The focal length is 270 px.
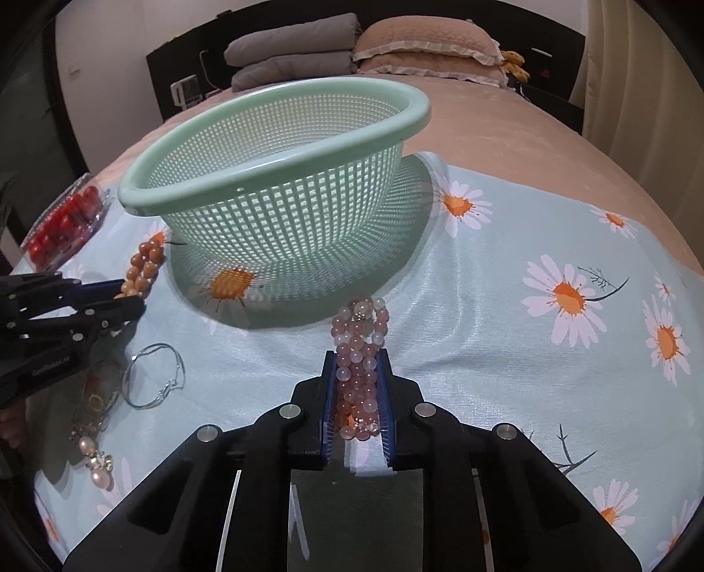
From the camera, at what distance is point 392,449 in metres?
0.064

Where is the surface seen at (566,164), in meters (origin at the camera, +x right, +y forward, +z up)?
(0.279, 0.236, 0.166)

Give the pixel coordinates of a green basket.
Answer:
(282, 145)

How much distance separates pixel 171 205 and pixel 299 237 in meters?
0.064

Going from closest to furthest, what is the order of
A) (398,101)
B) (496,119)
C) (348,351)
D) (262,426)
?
(262,426), (348,351), (398,101), (496,119)

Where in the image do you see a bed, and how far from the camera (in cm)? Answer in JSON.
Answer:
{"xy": [505, 132], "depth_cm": 29.5}

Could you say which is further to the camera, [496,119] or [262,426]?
[496,119]

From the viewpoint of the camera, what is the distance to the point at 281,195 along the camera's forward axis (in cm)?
10.0

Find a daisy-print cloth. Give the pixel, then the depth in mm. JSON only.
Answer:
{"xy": [505, 308], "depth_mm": 116}

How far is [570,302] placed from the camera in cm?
11.0

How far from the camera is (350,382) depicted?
102 mm

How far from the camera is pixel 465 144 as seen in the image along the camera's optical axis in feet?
0.817

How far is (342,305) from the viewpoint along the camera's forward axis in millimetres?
129

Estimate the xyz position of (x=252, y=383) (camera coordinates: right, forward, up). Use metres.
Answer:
(-0.043, 0.108, -0.039)

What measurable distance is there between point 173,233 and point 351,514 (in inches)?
8.54

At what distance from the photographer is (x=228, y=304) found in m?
0.134

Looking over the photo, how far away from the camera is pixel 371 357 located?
10.7cm

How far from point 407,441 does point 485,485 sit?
0.089ft

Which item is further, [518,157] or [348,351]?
[518,157]

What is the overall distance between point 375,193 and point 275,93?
0.581ft
